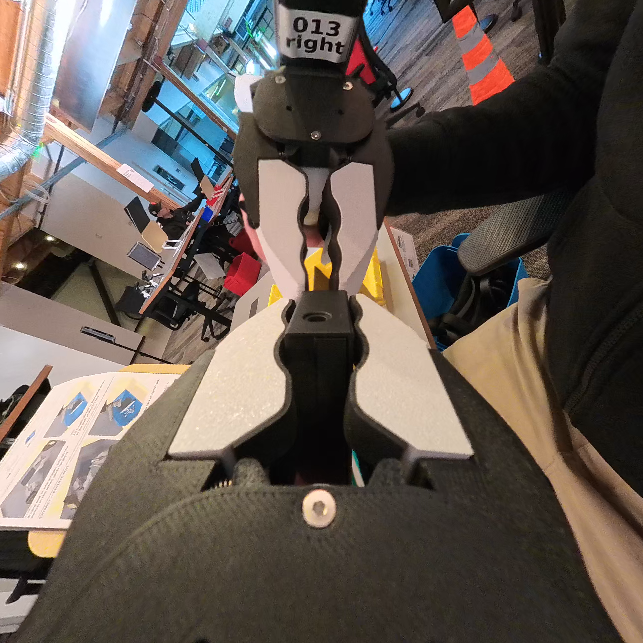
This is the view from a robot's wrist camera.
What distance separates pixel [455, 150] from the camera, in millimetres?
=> 255
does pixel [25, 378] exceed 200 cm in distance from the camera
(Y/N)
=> Y
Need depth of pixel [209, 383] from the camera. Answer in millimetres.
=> 79
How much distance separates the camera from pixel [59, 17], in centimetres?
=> 261.2
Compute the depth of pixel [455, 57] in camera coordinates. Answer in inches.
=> 90.1
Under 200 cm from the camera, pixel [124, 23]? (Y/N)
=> N
